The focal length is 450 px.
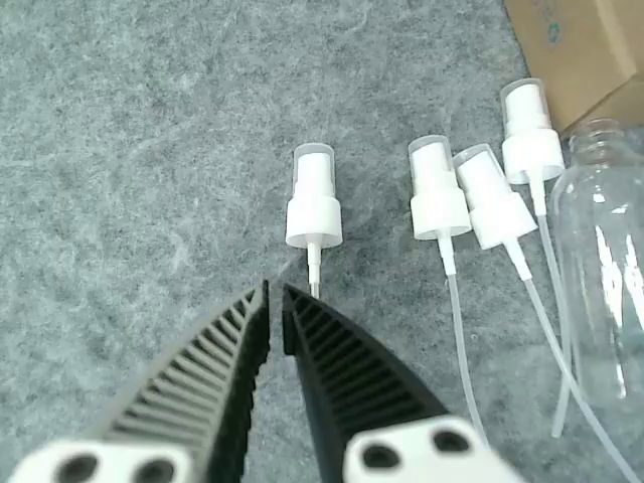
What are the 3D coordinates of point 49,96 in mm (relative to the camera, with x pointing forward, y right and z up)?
(204, -121, 67)

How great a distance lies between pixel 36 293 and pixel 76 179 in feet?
0.16

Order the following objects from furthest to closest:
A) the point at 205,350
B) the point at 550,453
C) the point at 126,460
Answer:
the point at 550,453 → the point at 205,350 → the point at 126,460

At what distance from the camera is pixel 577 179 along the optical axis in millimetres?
187

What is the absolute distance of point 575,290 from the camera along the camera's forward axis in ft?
0.59

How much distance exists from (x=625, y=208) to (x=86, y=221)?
0.22m

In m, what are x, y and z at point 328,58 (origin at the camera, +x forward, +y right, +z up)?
(0.205, 0.004, 0.084)

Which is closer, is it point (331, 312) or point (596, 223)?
point (331, 312)

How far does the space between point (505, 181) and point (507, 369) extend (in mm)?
73

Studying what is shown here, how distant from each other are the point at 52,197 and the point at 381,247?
140 millimetres

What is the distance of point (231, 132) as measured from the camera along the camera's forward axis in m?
0.20

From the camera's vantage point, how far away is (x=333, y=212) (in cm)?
17.2

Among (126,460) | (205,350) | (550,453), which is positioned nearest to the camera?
(126,460)

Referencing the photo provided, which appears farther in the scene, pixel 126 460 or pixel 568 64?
pixel 568 64

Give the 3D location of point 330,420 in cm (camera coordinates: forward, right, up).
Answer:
(8.6, 0.2, -3.3)

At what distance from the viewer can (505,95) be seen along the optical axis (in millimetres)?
196

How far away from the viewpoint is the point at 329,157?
0.18 m

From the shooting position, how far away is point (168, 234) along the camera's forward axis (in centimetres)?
18.7

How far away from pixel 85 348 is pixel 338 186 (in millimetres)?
120

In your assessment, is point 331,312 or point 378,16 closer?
point 331,312

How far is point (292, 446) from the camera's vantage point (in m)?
0.17

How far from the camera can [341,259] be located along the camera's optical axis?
0.605 feet

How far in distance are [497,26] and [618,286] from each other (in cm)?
12.4
